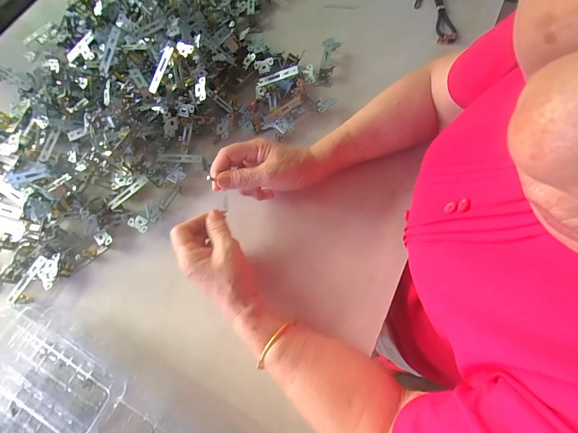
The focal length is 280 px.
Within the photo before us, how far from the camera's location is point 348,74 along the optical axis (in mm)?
505

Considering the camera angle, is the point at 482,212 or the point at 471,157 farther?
the point at 471,157

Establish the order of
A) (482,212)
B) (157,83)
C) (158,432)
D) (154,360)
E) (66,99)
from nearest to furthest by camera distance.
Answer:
(482,212) → (158,432) → (154,360) → (157,83) → (66,99)

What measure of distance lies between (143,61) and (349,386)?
0.541 metres

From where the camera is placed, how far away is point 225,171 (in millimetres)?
343

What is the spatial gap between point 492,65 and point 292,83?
27.8 cm

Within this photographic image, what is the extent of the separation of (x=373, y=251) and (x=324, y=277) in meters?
0.079

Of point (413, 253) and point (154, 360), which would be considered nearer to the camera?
point (413, 253)

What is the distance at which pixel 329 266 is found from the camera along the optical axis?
15.44 inches

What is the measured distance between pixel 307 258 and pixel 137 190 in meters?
0.275

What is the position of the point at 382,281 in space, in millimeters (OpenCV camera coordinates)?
(126, 88, 377)

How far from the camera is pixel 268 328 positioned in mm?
313

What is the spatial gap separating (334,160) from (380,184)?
95 mm

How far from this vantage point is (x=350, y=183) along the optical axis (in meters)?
0.423

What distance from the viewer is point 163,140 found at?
450mm

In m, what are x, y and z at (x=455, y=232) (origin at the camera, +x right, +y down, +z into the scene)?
(0.145, 0.014, 0.242)

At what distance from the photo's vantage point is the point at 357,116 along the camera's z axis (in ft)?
1.281

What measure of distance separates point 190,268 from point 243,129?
0.807 ft

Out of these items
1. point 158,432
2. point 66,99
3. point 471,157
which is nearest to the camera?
point 471,157

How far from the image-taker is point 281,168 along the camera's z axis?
343 millimetres

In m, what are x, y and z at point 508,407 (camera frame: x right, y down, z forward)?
(0.143, 0.124, 0.181)

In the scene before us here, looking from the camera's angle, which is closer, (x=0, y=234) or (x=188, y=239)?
(x=188, y=239)

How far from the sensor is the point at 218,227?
33.9 centimetres
